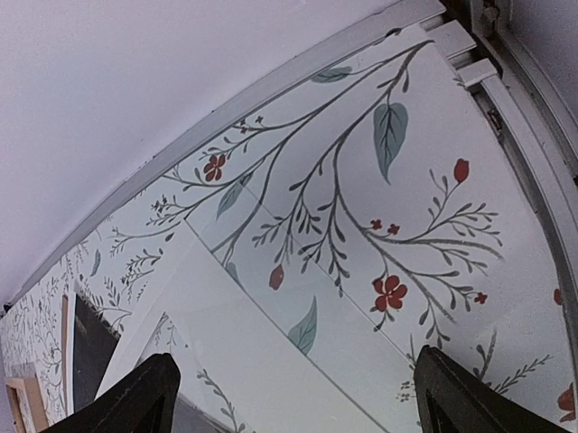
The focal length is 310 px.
**What's the spatial distance between the spot at pixel (511, 363) and the spot at pixel (42, 176), in cm? Round it.**
31 cm.

**How far from the camera would you say the spot at pixel (421, 42) is, in cm? Round it.**
11 cm.

**the depth at the spot at pixel (351, 232), in cm? Round it.**
12 cm.

**Between the spot at pixel (201, 250) and the spot at pixel (495, 262), which is further from where the shot was taken?**
The spot at pixel (201, 250).

**The spot at pixel (42, 176) and the spot at pixel (511, 363): which one is nearer to the camera?**
The spot at pixel (511, 363).

**If you measured straight from the spot at pixel (525, 284) to the spot at pixel (421, 42) with a ruler, what would you get, in cm? Round it.**
11 cm.

